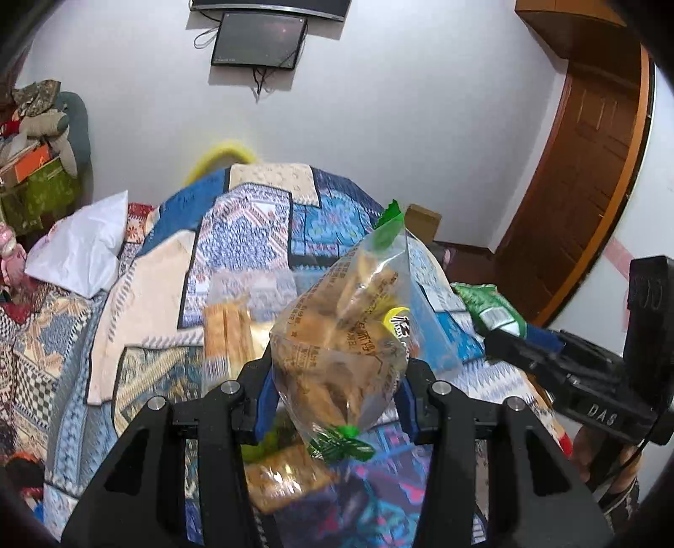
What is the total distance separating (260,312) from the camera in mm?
243

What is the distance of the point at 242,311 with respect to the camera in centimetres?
22.0

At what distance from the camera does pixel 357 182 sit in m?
1.427

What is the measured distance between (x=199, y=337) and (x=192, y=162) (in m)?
1.204

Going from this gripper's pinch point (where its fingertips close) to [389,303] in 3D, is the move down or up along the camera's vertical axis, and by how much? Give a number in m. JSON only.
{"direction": "up", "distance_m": 0.023}

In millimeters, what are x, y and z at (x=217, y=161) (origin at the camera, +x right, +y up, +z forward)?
(-607, 561, 1129)

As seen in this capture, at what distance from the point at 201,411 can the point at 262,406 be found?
21 mm

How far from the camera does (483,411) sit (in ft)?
0.218

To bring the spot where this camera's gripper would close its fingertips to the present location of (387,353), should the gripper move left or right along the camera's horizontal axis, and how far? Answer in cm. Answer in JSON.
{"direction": "right", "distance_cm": 1.7}

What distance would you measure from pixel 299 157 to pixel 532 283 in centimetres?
185.8

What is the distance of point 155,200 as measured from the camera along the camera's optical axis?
1156mm

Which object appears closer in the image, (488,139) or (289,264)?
(289,264)

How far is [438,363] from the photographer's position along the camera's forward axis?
0.260 m

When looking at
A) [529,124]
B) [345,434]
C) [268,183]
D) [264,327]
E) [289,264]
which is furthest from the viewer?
[529,124]

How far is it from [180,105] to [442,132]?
1452 millimetres

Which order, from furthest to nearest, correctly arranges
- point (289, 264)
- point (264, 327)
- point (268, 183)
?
point (268, 183) → point (289, 264) → point (264, 327)

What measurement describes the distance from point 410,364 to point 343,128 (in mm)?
1353

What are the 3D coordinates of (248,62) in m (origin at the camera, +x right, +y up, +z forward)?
(-0.391, 0.917, 0.806)

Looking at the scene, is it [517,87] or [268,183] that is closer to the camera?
[268,183]

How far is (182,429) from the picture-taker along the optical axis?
0.200 feet

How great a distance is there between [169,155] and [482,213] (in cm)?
215.5

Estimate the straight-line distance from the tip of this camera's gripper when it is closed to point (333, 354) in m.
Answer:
0.049

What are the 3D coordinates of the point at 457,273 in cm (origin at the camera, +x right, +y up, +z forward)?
(89.1, -1.1, 178.1)

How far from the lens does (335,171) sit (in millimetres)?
1353

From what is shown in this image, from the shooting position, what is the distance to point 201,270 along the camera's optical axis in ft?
1.179

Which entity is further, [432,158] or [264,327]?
[432,158]

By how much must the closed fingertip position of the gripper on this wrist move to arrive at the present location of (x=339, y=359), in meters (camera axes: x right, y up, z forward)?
(0.001, 0.006, -0.049)
